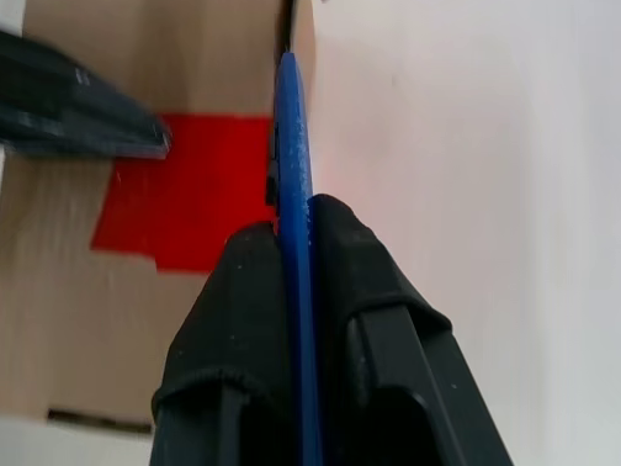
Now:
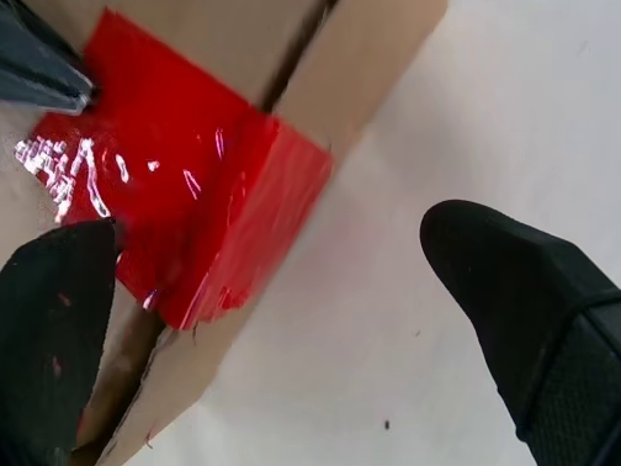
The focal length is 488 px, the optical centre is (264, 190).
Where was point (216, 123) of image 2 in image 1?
moved
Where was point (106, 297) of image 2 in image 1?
on the gripper
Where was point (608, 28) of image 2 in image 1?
[457, 295]
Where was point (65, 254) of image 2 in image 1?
on the gripper
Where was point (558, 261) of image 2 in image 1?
on the gripper
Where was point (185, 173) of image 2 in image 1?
moved
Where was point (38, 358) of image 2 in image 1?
on the gripper
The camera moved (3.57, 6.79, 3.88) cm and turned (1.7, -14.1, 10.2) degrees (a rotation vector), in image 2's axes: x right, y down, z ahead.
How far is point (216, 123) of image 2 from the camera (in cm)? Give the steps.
Same point in image 1: it moved, so can't triangulate
Depth ≈ 9.8 cm
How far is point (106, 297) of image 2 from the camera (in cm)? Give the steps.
Same point in image 1: it moves with the camera, so can't triangulate
Depth ≈ 9.2 cm
